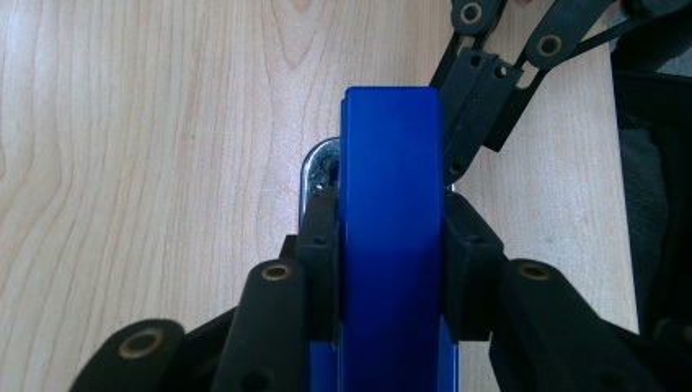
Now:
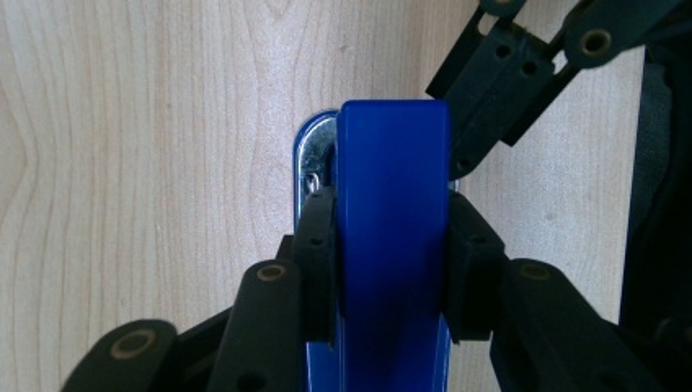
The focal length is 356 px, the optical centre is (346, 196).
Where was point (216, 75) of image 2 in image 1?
[236, 113]
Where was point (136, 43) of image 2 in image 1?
[172, 87]
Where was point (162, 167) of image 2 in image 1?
[179, 190]
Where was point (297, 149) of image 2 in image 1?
[304, 169]
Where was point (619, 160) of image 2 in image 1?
[609, 186]
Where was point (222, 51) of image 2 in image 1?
[244, 94]
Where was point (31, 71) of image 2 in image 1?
[83, 109]
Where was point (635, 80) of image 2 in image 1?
[610, 116]
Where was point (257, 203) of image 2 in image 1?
[263, 224]
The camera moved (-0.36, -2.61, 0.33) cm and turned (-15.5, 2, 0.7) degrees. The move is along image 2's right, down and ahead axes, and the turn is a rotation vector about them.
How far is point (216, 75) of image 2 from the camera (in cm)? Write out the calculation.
Same point in image 1: (236, 113)
Lens distortion: small
With the camera's turn undone = (236, 113) rotated by (15.5, -2, -0.7) degrees = (207, 2)
Parallax in y = 2 - 75 = -73 px
Pixels from centre = 2 - 196 = -194 px
Depth = (focal length * move down - pixels from centre * move ahead) / parallax = (356 * (-2.61) - (-194) * 0.33) / (-73) = (-929.16 - (-64.02)) / (-73) = -865.14 / (-73) = 11.9 cm
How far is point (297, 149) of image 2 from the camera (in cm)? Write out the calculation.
Same point in image 1: (304, 169)
Lens distortion: small
With the camera's turn undone = (304, 169) rotated by (15.5, -2, -0.7) degrees = (287, 68)
Parallax in y = 68 - 149 = -81 px
Pixels from centre = 68 - 196 = -128 px
Depth = (focal length * move down - pixels from centre * move ahead) / parallax = (356 * (-2.61) - (-128) * 0.33) / (-81) = (-929.16 - (-42.24)) / (-81) = -886.92 / (-81) = 10.9 cm
